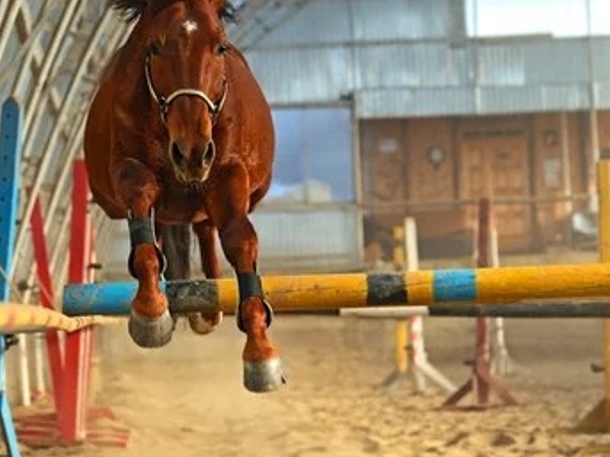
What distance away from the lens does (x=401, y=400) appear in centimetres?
1549

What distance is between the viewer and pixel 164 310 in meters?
4.08

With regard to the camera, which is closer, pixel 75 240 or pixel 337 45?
pixel 75 240

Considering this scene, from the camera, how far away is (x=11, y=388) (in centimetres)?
1489

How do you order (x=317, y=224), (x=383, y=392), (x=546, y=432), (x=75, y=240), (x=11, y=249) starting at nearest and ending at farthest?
(x=11, y=249)
(x=75, y=240)
(x=546, y=432)
(x=383, y=392)
(x=317, y=224)

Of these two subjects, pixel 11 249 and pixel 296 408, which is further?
pixel 296 408

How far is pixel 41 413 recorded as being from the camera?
43.7 ft

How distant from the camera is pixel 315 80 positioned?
31402 millimetres

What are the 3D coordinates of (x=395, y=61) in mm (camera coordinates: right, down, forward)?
(2303, -4245, 31435)

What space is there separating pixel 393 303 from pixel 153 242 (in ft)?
3.09

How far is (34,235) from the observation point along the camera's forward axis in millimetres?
10067

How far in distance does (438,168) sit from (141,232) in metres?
27.7

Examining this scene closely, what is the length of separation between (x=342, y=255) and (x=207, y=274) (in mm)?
25125

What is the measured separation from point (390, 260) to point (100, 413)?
20036 millimetres

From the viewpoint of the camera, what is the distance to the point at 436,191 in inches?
1242

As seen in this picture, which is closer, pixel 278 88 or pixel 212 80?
pixel 212 80

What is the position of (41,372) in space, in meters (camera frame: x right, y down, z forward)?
(-3.64, 1.99, 17.24)

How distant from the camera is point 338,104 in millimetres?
31326

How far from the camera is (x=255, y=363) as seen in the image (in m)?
4.09

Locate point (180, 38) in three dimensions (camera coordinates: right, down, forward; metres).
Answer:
(-0.42, -0.64, 4.17)

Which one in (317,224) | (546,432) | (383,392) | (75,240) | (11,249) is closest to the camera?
(11,249)

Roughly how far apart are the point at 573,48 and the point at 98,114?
27.5m

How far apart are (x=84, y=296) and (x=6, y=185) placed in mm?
3130
